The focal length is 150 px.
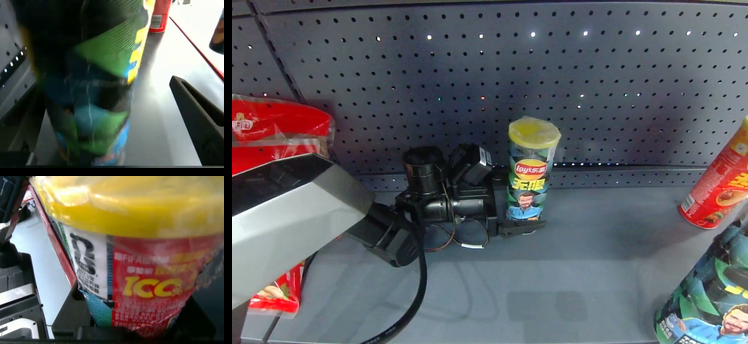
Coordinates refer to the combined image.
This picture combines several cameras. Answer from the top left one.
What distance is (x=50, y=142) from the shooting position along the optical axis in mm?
174

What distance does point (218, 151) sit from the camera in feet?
0.250

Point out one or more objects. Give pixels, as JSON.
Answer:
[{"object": "can", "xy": [96, 93]}]

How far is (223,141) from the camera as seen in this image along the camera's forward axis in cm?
7.3

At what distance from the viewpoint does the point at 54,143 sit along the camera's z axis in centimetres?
17.3

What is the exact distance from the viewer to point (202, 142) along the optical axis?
88mm

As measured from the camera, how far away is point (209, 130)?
8.2 cm
